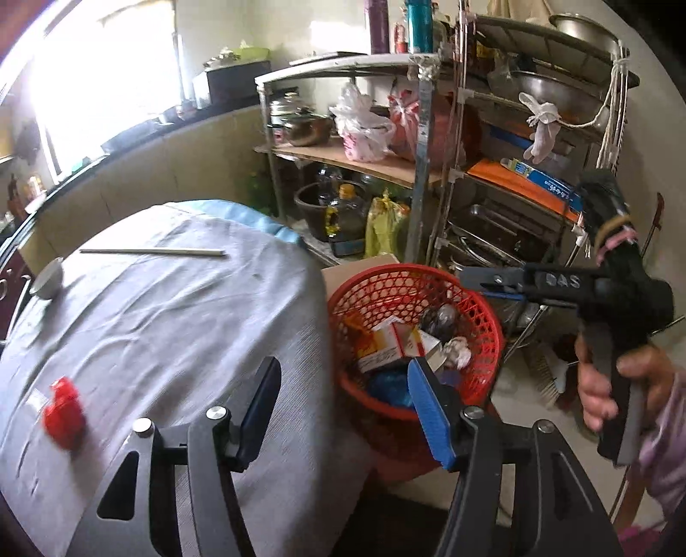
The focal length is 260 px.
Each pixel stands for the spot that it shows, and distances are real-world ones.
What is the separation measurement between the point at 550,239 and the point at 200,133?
1674 mm

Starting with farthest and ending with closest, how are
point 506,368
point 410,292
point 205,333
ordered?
point 506,368 → point 410,292 → point 205,333

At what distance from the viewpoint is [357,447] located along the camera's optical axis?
0.235 m

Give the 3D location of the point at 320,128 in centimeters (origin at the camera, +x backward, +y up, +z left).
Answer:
(-80.6, 59.3, 7.8)

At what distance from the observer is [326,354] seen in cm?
24.5

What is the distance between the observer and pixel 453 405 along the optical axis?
0.262 feet

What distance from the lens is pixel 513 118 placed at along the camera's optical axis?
0.439m

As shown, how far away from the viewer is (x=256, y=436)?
0.254ft

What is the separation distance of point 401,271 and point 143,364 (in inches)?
14.94

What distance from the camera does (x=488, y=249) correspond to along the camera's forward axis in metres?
0.563

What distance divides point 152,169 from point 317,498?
152.5 cm

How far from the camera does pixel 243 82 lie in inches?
45.19

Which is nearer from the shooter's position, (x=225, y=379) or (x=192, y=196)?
(x=225, y=379)

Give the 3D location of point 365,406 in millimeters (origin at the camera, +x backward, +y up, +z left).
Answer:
(-253, -115, -24)

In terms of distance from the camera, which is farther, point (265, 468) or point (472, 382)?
point (472, 382)

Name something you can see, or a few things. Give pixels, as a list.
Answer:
- window (98, 86)

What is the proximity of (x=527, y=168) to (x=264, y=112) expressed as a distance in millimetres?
874

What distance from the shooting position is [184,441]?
0.062 m
